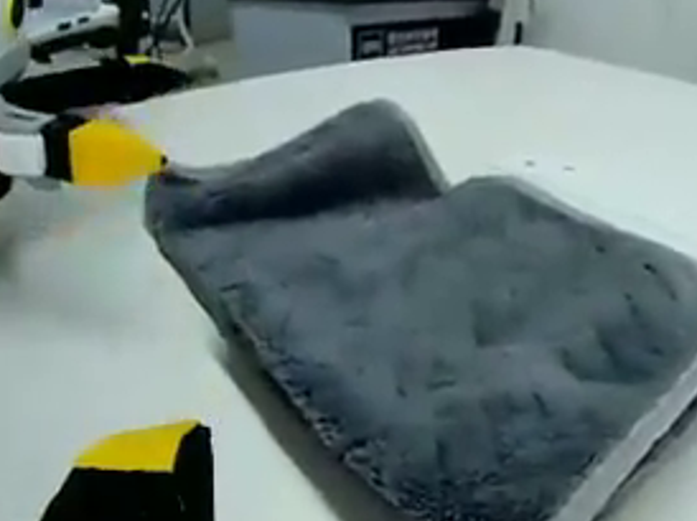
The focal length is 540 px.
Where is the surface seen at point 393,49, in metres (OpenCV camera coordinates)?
(0.172, -0.941, 2.292)

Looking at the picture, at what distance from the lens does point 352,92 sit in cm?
66.5

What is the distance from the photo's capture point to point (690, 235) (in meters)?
0.311

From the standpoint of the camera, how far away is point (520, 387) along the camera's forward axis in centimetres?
14.9

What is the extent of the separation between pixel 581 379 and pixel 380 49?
2314 millimetres

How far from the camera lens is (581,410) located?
0.454 feet

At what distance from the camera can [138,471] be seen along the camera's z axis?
91 millimetres

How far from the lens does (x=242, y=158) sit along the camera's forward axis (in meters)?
0.464

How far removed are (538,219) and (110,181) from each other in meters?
0.196

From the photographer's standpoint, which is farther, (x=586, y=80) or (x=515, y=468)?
(x=586, y=80)

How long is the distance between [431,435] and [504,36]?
8.581 ft

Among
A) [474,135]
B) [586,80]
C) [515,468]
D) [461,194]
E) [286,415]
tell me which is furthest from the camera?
[586,80]

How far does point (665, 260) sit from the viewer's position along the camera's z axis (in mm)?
181

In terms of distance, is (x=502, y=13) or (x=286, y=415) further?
(x=502, y=13)

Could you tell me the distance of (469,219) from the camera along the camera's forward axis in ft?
0.773

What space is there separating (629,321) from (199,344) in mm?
188

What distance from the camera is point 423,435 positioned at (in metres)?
0.152

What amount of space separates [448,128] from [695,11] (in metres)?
2.267

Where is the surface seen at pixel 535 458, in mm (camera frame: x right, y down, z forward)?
(46, 53, 129)

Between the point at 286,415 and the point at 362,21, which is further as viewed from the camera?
the point at 362,21

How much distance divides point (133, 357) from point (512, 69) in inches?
30.06

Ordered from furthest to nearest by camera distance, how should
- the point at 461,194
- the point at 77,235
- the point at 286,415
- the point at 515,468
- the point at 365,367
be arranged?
1. the point at 77,235
2. the point at 461,194
3. the point at 286,415
4. the point at 365,367
5. the point at 515,468

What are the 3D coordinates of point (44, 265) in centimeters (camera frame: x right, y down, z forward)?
(-20.3, 1.0, 31.6)
